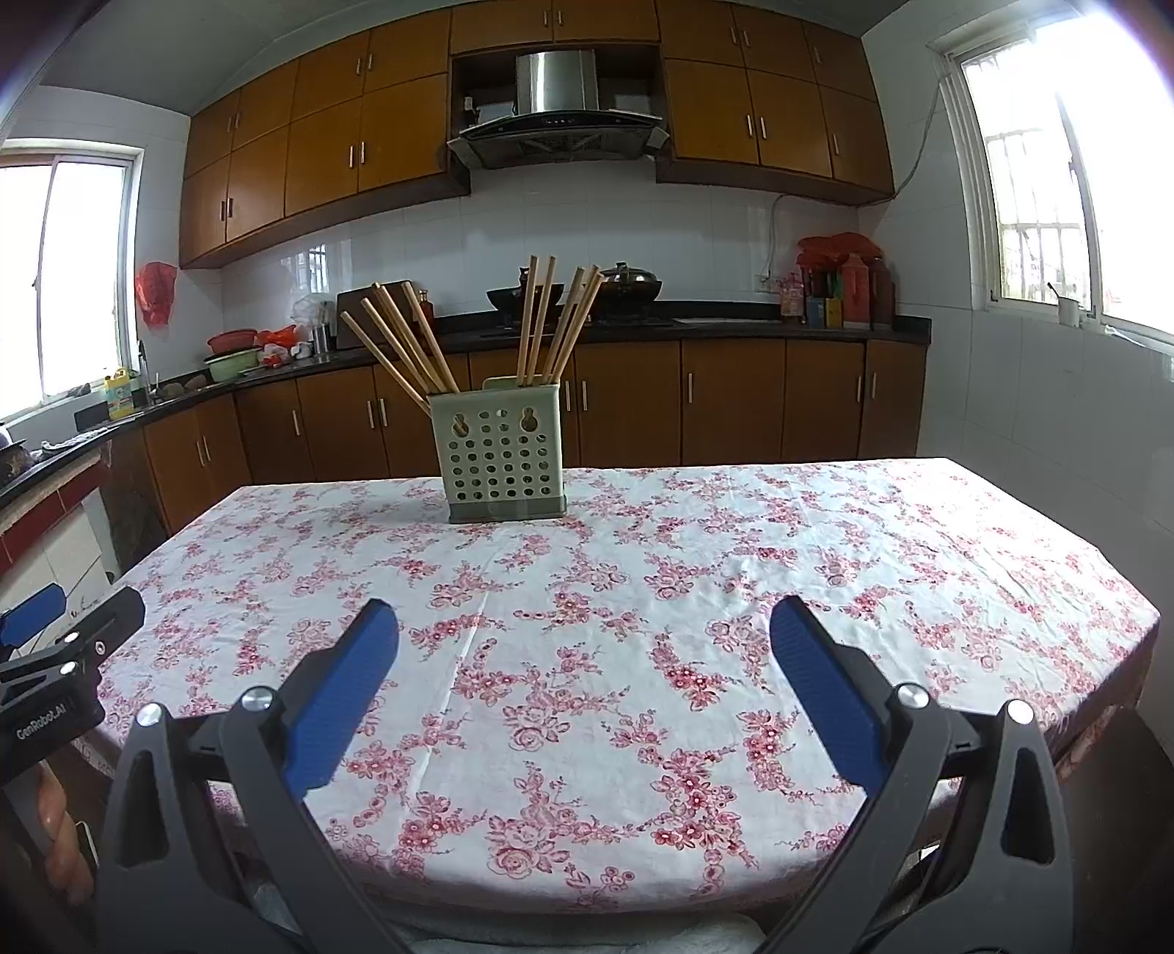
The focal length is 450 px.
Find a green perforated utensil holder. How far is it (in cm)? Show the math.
Location: (499, 435)
Edges: (438, 453), (561, 445)
Span in pixels = √((561 − 438)² + (453 − 445)²) = 123 px
Actual span ≈ 13.0 cm
Distance = focal length × actual span / span in pixels = 450 × 13.0 / 123 = 47.6 cm
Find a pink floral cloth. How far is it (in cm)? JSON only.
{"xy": [585, 726], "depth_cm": 23.2}
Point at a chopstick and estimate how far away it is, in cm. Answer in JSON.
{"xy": [544, 303], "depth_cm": 38.4}
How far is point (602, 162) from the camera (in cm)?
179.2
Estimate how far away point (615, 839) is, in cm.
16.3
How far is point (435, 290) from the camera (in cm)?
199.9
